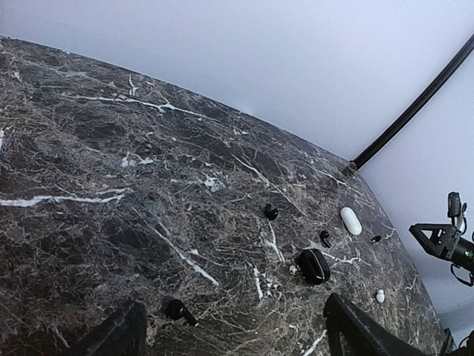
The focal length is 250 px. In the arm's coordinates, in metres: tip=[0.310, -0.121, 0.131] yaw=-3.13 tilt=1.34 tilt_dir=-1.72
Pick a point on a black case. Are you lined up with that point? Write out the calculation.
Black case: at (312, 262)
Spot straight below the gripper: (148, 352)
Gap right in the image ~ 0.191 m
Gap up in the image ~ 0.135 m
Image right, in the arm's axes = (cos(yaw), sin(yaw)) = (cos(-3.13), sin(-3.13)) = (-1.000, -0.012)
Image up, in the arm's axes = (-sin(yaw), cos(yaw)) = (0.012, -1.000)
Move = gap right * image right + gap up * image up = 0.191 * (-1.000, -0.012) + 0.135 * (0.012, -1.000) = (-0.189, -0.137) m
Goal = tip + move = (0.310, -0.121) + (-0.189, -0.137) = (0.121, -0.258) m
Distance to move = sqrt((-0.189)**2 + (-0.137)**2) = 0.233 m
Lined up (within 0.02 m)? 0.233 >= 0.02, so no
